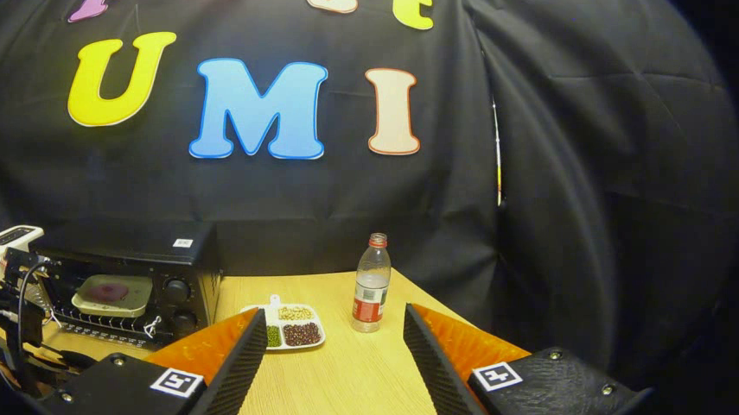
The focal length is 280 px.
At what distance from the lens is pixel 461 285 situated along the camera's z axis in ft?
2.924

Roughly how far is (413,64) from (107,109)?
86.1cm

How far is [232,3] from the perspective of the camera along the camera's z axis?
472 mm

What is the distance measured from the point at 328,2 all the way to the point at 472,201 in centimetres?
83.3

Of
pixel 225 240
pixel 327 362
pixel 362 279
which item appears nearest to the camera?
pixel 327 362

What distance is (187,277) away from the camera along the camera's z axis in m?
0.318

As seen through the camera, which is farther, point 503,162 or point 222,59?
point 503,162

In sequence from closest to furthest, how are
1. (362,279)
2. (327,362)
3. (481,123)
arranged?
(327,362), (362,279), (481,123)

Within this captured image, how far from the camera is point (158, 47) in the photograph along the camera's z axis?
416mm

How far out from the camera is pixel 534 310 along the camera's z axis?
76.4 centimetres

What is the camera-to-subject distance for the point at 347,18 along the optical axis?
0.619 m

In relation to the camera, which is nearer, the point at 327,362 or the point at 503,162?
the point at 327,362

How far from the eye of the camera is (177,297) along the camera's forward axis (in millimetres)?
306

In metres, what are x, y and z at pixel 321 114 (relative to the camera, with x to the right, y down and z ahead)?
(-0.111, -0.258, 0.631)

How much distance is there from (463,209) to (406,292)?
14.30 inches

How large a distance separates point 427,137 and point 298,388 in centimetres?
74.9

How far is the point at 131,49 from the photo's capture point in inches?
14.95

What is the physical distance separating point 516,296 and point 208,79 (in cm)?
118.1

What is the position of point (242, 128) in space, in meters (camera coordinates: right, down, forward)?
(-0.282, -0.202, 0.552)

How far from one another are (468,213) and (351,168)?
16.89 inches

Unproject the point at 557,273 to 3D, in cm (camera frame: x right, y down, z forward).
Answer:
(60.7, 23.8, 70.4)

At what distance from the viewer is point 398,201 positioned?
75.9 cm

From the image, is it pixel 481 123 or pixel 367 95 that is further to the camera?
pixel 481 123
